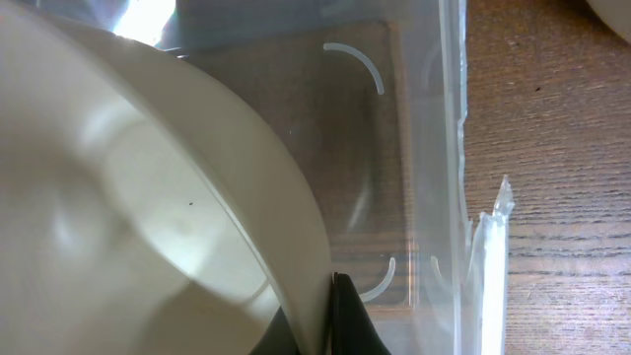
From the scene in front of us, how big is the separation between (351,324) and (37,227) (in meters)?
0.146

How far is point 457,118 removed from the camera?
6.30 inches

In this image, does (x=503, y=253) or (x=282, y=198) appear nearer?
(x=282, y=198)

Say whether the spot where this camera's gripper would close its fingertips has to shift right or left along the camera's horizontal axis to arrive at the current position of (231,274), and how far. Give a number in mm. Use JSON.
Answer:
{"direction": "left", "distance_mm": 36}

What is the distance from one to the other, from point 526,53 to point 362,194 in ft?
0.340

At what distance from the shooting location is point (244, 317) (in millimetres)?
140

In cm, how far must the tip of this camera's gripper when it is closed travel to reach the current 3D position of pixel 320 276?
1.3

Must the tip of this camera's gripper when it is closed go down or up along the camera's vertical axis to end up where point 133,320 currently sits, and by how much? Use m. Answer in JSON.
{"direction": "down", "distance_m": 0.030}

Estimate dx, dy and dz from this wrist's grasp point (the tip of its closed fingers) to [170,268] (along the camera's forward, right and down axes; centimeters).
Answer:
(5.4, -6.6, 0.8)

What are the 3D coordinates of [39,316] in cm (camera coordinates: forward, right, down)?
(13.6, -11.7, 6.0)

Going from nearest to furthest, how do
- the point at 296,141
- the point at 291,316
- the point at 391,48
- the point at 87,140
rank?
the point at 291,316
the point at 87,140
the point at 391,48
the point at 296,141

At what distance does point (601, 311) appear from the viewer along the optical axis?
0.165m

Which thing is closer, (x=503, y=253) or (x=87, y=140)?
(x=87, y=140)

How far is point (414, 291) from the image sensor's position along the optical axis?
0.185 metres

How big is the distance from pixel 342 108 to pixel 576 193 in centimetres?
12.3

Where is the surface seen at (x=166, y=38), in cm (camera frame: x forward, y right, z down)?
(18.5, -8.5, -8.0)

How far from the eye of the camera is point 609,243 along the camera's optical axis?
157mm

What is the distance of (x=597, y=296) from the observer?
163 mm

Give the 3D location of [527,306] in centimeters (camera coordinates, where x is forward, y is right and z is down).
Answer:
(17.2, 11.7, 7.1)

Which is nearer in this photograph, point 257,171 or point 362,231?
point 257,171

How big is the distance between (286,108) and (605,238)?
0.574ft

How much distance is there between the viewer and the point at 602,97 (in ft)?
0.475

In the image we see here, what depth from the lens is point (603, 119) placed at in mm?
147

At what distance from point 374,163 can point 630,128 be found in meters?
0.116

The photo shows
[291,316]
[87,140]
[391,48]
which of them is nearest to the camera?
[291,316]

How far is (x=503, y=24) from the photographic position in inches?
5.80

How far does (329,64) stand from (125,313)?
0.508 feet
